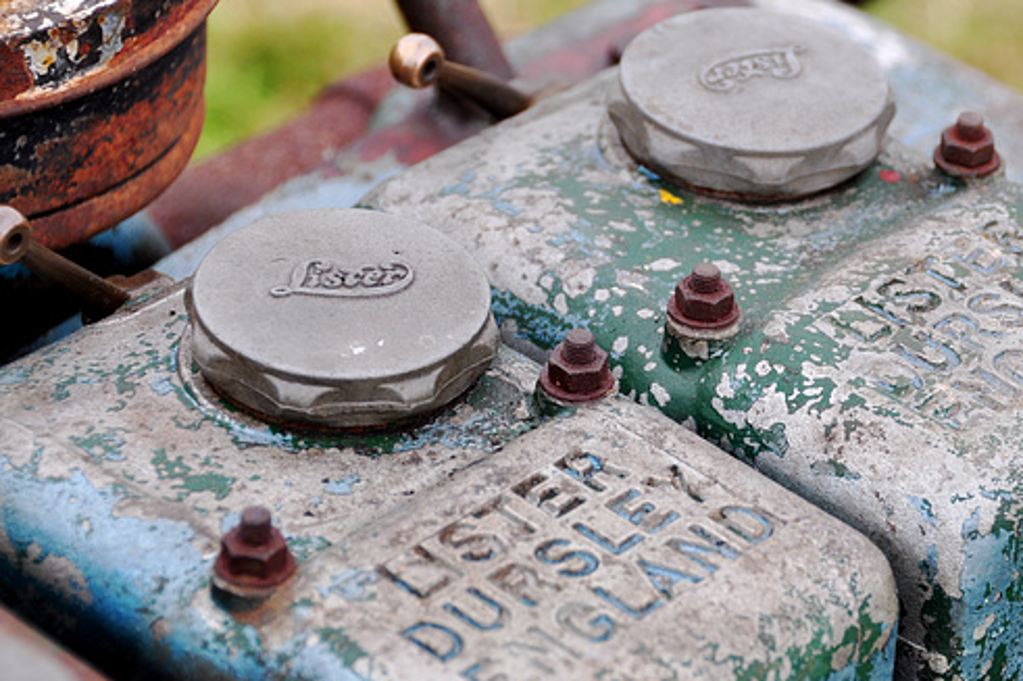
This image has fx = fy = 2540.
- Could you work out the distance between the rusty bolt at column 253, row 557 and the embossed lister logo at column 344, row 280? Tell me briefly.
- Somewhere around 3.6 inches.
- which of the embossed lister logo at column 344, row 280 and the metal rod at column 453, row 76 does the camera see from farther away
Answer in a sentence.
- The metal rod lies farther out.
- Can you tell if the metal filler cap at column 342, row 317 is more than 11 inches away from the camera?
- yes
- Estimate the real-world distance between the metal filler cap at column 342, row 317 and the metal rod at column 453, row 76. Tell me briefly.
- ~7.7 inches
